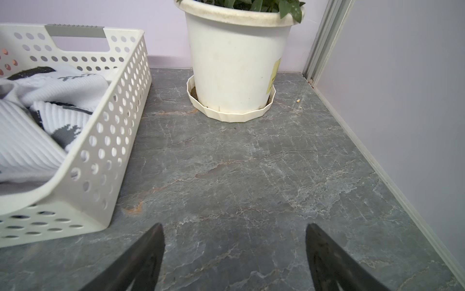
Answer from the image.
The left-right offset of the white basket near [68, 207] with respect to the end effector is 12 cm to the left.
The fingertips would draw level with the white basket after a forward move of 2 cm.
